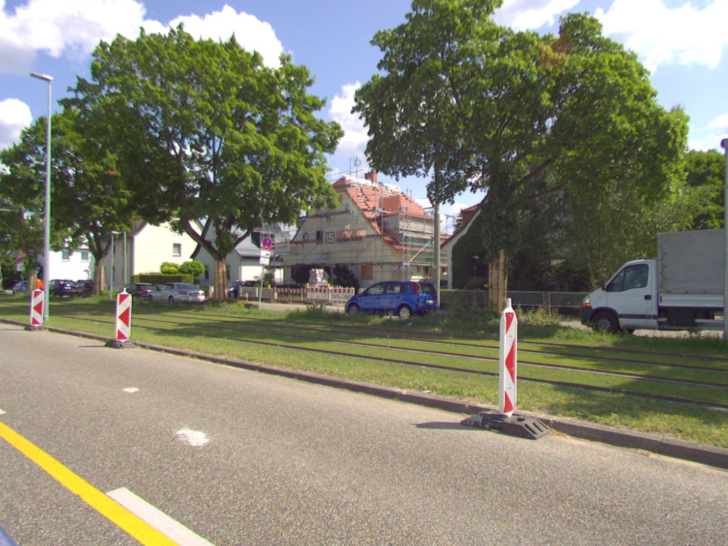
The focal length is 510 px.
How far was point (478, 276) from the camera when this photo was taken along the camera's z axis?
99.1ft

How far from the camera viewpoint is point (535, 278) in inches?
968

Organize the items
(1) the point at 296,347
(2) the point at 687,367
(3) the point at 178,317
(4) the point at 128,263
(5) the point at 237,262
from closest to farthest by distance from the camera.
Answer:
(2) the point at 687,367 → (1) the point at 296,347 → (3) the point at 178,317 → (5) the point at 237,262 → (4) the point at 128,263

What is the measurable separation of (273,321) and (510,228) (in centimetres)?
950

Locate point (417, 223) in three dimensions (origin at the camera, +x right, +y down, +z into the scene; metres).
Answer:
(4.26, -3.80, 39.90)

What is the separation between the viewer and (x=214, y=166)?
27252 millimetres

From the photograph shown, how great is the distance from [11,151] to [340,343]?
3659 centimetres

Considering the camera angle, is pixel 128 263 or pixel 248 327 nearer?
pixel 248 327

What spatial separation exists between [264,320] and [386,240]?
62.1ft

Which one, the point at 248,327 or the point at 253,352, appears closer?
the point at 253,352

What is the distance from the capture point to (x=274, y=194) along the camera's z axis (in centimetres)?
2844

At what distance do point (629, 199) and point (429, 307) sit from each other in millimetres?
11881

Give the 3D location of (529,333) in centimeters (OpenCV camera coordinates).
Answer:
(451, 159, 1368)

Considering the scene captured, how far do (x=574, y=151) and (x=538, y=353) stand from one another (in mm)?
7667

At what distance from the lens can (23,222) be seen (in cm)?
5317

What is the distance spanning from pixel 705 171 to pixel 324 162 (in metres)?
29.2

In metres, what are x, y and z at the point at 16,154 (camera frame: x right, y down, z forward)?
(-24.02, -7.98, 35.70)

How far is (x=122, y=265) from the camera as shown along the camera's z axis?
53.2m

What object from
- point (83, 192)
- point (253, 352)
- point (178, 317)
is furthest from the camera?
point (83, 192)

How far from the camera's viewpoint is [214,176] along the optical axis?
27318mm

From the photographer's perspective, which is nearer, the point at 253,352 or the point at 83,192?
the point at 253,352

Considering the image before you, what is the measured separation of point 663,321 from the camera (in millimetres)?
12953

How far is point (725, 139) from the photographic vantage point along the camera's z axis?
11.3m
